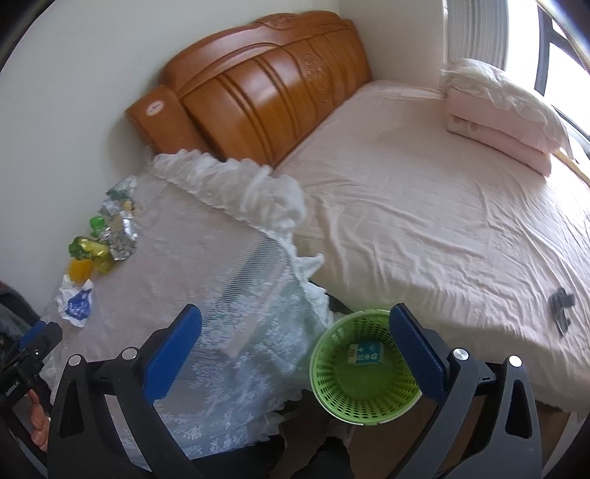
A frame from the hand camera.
### What's the depth of the spot at pixel (247, 108) in this frame?
[A] 2.38 m
[B] 1.25 m
[C] 0.66 m
[D] 4.52 m
C

### how far away is the spot at pixel (166, 107) from the camera in this shot
[A] 0.33 m
[B] 0.49 m
[C] 0.71 m
[D] 0.23 m
B

### I'm wondering how far the spot at pixel (376, 256) is from the spot at pixel (372, 163).
[A] 0.18 m
[B] 0.39 m
[C] 0.82 m
[D] 1.74 m
B

### Can you tell if the spot at pixel (339, 431) is more than 0.27 m away from the camera?
[A] Yes
[B] No
A

